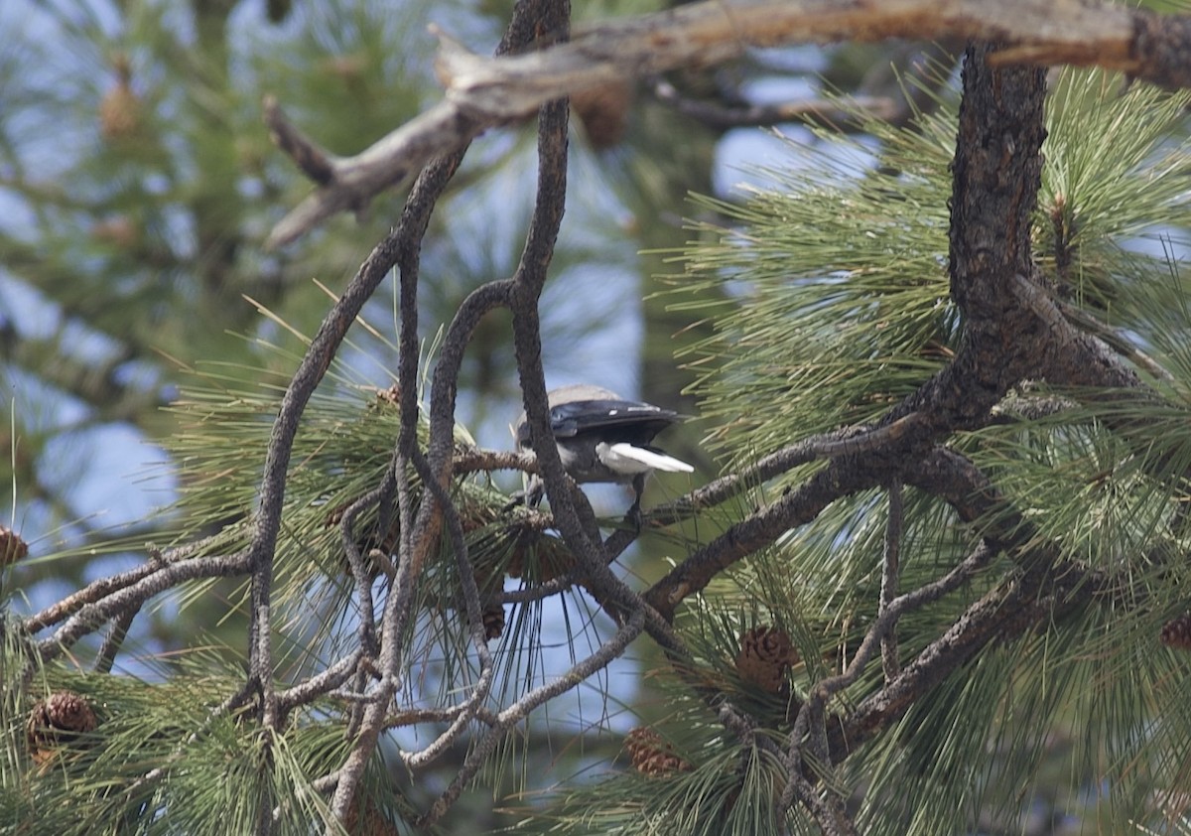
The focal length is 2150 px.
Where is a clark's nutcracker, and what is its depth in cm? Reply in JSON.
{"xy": [603, 438], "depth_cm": 259.5}
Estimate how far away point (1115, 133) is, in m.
2.21
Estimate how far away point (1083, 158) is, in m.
2.19
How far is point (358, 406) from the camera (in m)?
2.21
